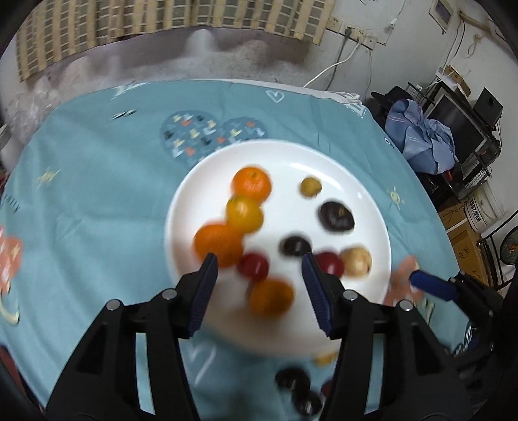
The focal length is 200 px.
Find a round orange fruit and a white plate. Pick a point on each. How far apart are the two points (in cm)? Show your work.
Round orange fruit: pixel (251, 181), depth ≈ 21.1 cm
White plate: pixel (200, 199), depth ≈ 20.9 cm
Difference in the image plane ≈ 5.8 cm
Depth difference = 21.1 - 20.9 = 0.2 cm
Total distance = √(difference in the image plane² + depth difference²) = √(5.8² + 0.2²) = 5.8 cm
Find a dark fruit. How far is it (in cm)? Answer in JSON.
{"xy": [335, 217], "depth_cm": 22.3}
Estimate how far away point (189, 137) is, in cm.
27.1
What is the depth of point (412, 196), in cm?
31.0
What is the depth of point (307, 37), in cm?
57.2
